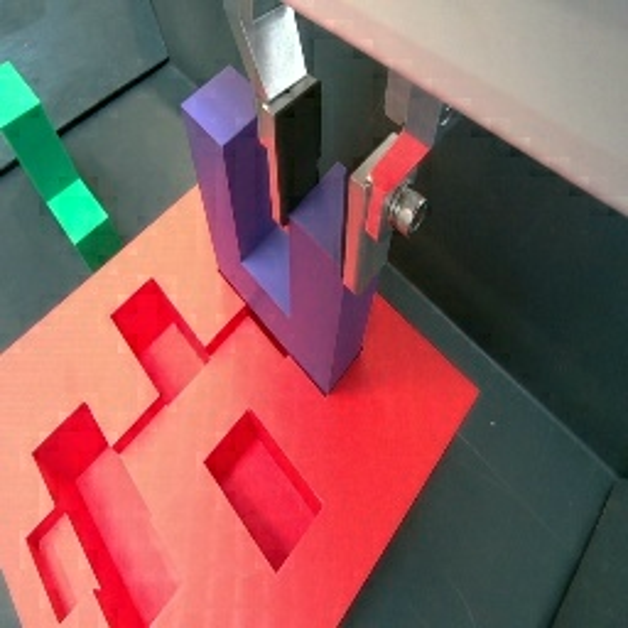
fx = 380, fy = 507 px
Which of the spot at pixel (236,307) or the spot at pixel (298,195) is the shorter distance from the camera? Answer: The spot at pixel (298,195)
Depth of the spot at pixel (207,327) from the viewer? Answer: 24.6 centimetres
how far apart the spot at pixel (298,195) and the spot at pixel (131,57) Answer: 39.5 centimetres
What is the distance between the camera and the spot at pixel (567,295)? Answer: 23.5 centimetres
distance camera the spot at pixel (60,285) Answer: 33.2 centimetres
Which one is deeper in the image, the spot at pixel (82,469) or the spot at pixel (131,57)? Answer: The spot at pixel (131,57)
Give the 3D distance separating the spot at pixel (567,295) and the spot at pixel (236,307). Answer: 20.8 centimetres
